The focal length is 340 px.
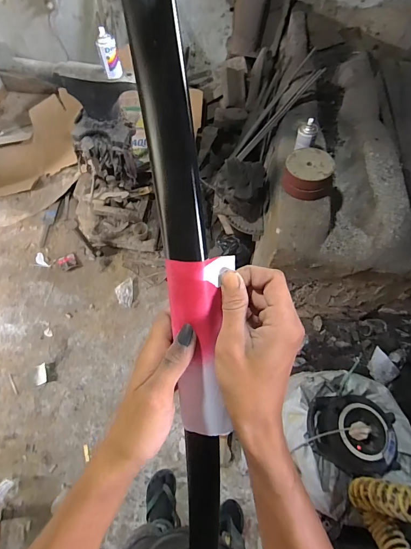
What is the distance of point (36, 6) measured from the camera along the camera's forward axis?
210.6 cm

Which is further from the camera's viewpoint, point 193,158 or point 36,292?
point 36,292

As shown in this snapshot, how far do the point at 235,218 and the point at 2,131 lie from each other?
177.2 cm

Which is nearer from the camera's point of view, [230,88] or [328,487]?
[328,487]

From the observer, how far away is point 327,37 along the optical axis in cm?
191.6

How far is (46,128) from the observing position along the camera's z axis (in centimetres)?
218.5

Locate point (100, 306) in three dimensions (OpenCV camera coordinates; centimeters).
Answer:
(-52.1, 15.8, 169.1)

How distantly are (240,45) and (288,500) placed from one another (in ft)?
6.886

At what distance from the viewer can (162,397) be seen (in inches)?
10.05

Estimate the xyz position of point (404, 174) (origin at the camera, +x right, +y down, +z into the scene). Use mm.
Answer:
(755, -381, 1296)

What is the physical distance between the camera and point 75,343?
5.225 ft

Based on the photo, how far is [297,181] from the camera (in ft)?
3.657

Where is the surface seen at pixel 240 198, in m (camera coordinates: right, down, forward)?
(0.131, -0.289, 1.284)

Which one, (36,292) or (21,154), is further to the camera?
(21,154)

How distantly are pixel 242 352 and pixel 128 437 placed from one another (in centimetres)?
10.6

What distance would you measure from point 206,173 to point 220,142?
25.3 centimetres

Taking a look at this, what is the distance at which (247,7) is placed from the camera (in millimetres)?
1705

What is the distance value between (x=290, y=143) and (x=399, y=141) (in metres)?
0.590

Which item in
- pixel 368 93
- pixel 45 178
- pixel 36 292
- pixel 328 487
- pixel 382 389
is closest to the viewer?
pixel 328 487

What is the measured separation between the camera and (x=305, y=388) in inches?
42.81

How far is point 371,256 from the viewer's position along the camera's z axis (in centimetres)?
117.6

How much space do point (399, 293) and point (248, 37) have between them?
1.503 metres

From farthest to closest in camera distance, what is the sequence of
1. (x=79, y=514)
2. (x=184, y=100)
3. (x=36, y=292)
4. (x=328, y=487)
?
(x=36, y=292) > (x=328, y=487) > (x=79, y=514) > (x=184, y=100)
